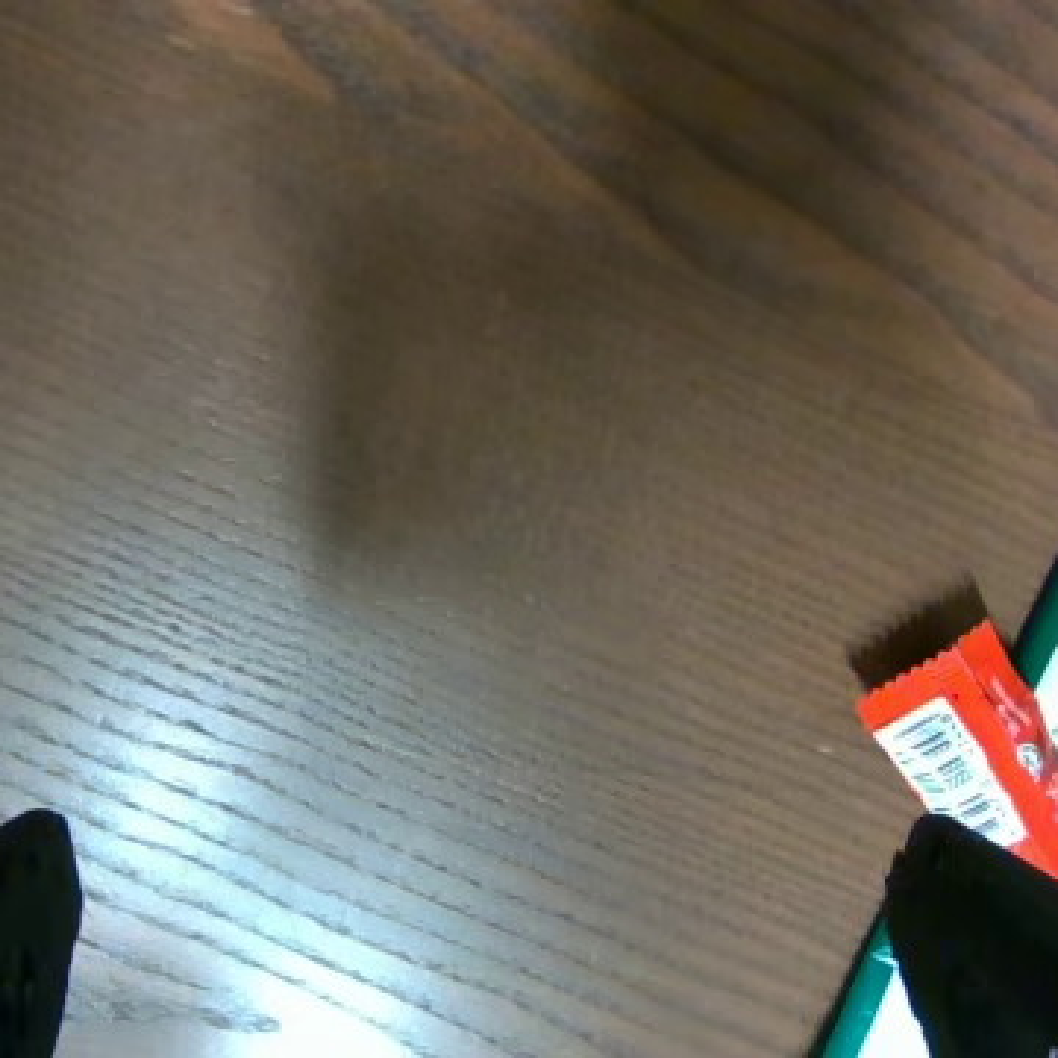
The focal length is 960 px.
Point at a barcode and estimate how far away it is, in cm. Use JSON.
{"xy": [930, 747], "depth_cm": 19.2}
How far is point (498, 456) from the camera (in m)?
0.20
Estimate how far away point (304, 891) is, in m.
0.20
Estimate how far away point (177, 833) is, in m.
0.20
